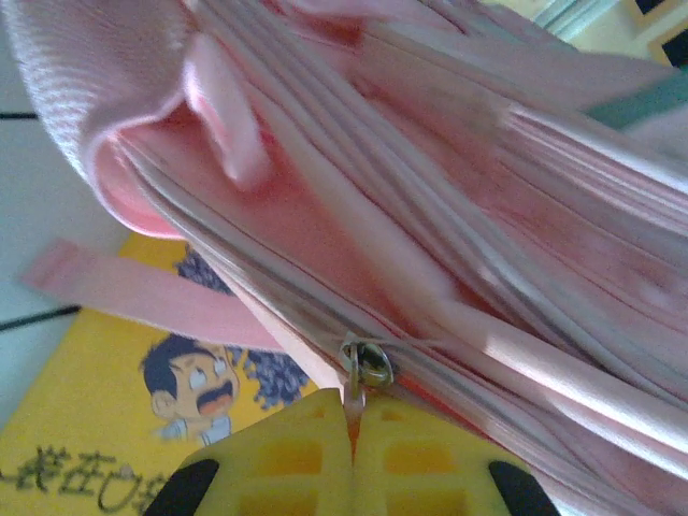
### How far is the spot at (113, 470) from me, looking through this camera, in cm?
16.8

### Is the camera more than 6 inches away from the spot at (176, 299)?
yes

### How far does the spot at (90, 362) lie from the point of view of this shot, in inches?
7.0

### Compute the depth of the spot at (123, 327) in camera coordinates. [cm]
18.8

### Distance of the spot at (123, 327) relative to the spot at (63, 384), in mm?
31

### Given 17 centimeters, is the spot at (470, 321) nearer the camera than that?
yes

